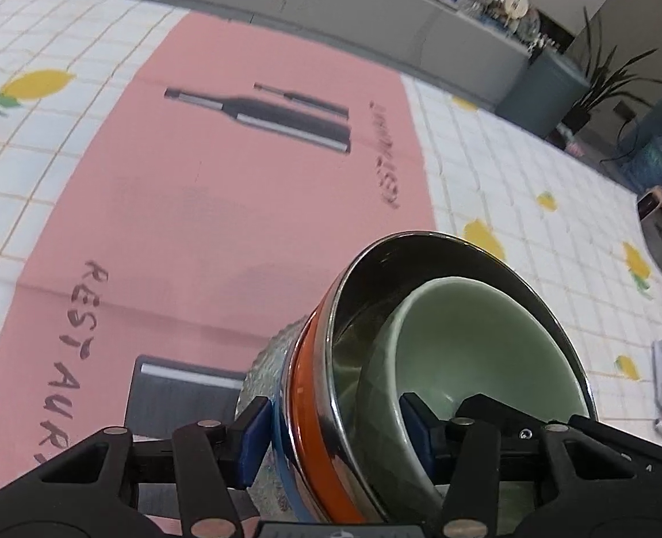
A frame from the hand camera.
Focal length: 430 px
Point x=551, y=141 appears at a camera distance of 65 in.
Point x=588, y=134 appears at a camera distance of 81 in.
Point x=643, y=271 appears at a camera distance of 20 in.
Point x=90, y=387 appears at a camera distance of 7 in.
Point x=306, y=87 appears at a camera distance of 16 in.
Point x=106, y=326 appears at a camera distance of 8 in.
